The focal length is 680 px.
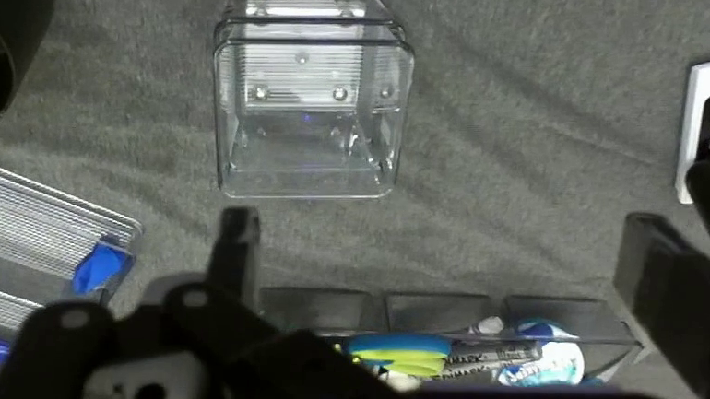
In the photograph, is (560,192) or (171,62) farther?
(560,192)

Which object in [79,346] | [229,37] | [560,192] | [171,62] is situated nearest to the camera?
[79,346]

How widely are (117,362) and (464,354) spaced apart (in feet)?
1.655

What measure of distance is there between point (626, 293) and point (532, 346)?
1.478 ft

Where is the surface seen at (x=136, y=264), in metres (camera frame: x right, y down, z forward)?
(-0.178, 0.053, 0.548)

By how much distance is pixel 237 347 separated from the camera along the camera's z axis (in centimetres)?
9.9

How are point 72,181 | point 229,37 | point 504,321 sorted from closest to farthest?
point 229,37, point 72,181, point 504,321

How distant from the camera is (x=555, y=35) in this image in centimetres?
45.0

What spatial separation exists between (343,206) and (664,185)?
0.838ft

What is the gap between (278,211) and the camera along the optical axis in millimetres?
528

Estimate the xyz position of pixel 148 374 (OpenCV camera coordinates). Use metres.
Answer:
(-0.034, 0.029, 0.111)

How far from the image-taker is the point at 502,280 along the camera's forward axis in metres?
0.608

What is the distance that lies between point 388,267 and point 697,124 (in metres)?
0.259

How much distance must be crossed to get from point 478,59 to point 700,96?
0.532ft

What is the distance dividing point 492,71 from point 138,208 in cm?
28.0

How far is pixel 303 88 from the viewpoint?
43.2 centimetres

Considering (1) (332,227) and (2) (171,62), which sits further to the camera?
(1) (332,227)

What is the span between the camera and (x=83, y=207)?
504mm

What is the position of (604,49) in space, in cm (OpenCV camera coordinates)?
(16.8, -10.2, 46.0)

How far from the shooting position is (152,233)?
0.527 metres

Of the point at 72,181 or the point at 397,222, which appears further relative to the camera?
the point at 397,222

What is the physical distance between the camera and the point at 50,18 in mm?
386

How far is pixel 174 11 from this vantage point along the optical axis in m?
0.410
